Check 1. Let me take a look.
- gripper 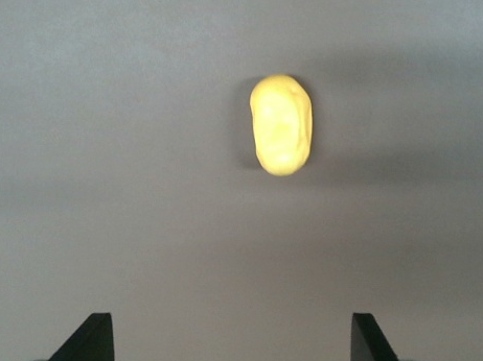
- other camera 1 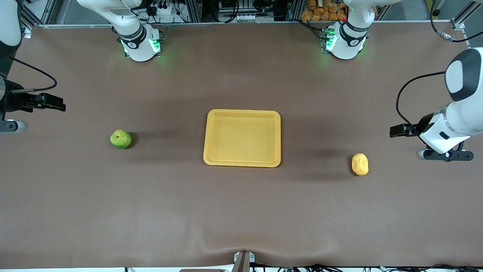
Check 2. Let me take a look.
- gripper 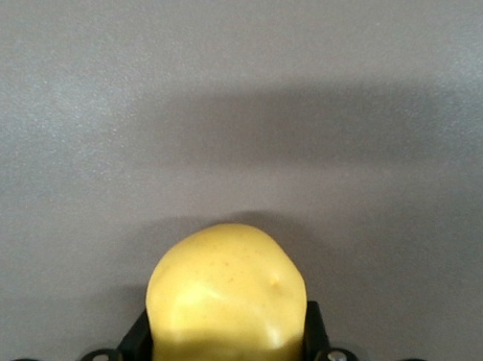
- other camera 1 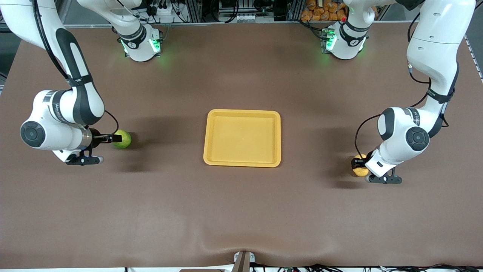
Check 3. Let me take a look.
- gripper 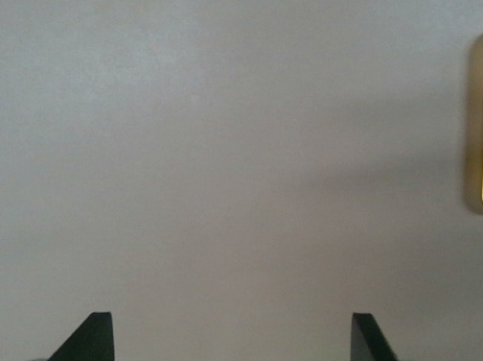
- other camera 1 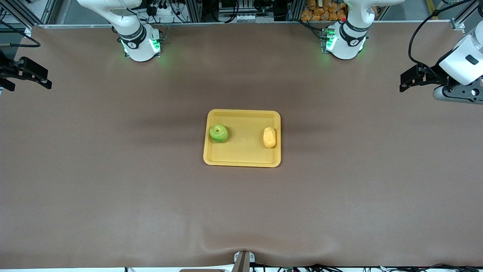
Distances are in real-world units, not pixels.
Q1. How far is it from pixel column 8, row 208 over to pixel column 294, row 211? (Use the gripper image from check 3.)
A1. 43.5 centimeters

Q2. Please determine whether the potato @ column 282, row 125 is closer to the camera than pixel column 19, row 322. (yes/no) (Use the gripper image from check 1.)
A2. yes

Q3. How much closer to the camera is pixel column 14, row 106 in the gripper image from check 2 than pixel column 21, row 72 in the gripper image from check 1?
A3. 26.0 centimeters

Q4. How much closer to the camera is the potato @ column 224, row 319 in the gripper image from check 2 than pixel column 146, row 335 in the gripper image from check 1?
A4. 37.2 centimeters

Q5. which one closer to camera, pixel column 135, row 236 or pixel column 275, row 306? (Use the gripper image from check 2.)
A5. pixel column 275, row 306

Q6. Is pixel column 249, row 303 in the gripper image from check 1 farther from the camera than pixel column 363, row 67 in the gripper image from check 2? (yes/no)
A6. yes

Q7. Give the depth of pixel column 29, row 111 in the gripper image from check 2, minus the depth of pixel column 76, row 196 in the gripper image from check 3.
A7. -46.8 centimeters

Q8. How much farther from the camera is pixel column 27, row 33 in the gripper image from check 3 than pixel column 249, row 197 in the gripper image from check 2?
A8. 41.2 centimeters

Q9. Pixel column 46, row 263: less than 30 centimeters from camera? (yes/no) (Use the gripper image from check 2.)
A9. yes

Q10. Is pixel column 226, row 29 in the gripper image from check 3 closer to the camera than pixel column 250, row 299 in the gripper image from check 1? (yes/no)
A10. no

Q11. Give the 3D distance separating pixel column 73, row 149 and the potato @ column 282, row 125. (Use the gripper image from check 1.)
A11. 22.7 centimeters

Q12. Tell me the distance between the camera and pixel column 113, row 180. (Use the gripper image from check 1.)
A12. 43.8 centimeters

